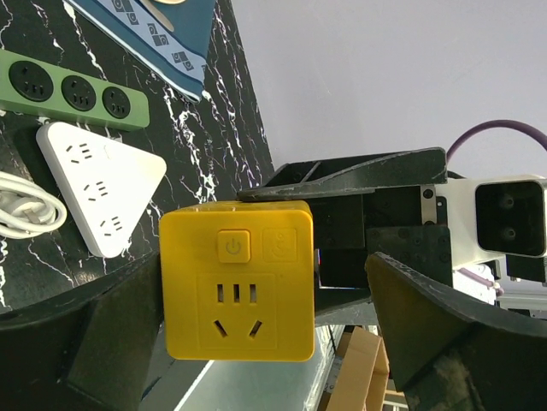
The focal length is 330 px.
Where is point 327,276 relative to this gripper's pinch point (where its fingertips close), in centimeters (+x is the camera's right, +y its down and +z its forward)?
(4.1, 3.1, 9.6)

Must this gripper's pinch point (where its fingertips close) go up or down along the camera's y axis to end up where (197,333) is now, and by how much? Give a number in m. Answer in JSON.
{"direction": "down", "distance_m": 0.029}

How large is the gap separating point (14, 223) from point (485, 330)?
33.8 cm

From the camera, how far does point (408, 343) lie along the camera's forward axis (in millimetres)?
102

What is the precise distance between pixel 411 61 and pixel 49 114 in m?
0.611

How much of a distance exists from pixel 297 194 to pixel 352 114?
607 millimetres

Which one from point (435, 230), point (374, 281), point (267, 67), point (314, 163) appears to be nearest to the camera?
point (374, 281)

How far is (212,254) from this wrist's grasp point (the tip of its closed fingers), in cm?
3.2

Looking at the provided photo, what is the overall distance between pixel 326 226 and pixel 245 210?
111 millimetres

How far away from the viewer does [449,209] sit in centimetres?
21.0

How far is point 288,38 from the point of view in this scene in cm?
70.8

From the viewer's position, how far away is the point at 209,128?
58.7 cm

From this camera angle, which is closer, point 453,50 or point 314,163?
point 314,163

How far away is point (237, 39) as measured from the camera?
0.686 meters

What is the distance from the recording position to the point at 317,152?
30.88 inches

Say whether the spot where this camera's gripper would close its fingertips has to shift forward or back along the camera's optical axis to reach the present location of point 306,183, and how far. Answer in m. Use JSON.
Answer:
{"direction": "forward", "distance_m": 0.028}

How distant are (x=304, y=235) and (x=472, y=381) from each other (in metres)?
0.067

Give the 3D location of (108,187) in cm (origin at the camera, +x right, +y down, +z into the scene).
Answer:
(-18.1, -2.3, 36.3)

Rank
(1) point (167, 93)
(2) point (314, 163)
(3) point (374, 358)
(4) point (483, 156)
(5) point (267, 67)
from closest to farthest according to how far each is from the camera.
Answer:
(2) point (314, 163), (1) point (167, 93), (4) point (483, 156), (5) point (267, 67), (3) point (374, 358)

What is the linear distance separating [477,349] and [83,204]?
36.6 centimetres

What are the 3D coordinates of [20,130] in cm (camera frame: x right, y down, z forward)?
(-24.8, -7.6, 32.2)

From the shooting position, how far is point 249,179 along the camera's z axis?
2.295ft

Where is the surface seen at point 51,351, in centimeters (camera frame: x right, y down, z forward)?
(-4.5, 2.9, 6.6)

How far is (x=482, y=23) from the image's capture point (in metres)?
0.578

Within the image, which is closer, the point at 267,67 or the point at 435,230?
the point at 435,230

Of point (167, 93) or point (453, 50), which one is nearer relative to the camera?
point (167, 93)

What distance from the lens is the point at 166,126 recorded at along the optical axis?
0.495m
